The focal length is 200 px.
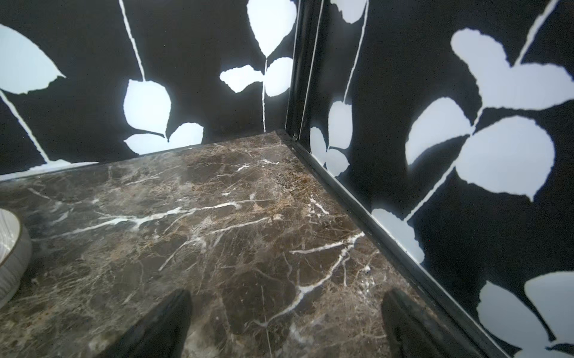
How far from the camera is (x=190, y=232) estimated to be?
255mm

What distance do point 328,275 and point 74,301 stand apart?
25.6 cm

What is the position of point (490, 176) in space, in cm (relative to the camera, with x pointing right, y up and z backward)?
(21.0, 0.6, -20.3)

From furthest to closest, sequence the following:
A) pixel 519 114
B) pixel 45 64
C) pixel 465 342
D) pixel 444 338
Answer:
1. pixel 45 64
2. pixel 465 342
3. pixel 519 114
4. pixel 444 338

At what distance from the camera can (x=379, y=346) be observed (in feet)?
0.628

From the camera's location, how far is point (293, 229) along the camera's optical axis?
277mm

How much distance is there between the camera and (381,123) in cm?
30.1

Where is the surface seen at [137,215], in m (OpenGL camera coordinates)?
(-0.192, -0.041, -0.265)

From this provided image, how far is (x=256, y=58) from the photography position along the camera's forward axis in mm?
387

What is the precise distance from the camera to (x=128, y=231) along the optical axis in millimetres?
247

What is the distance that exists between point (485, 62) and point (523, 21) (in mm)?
31

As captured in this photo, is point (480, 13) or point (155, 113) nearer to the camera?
point (480, 13)

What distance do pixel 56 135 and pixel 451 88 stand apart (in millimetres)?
544

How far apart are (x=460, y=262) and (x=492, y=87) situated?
7.32 inches

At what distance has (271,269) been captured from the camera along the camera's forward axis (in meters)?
0.233

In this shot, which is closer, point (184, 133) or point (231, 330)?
point (231, 330)

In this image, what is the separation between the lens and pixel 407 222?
0.971 ft
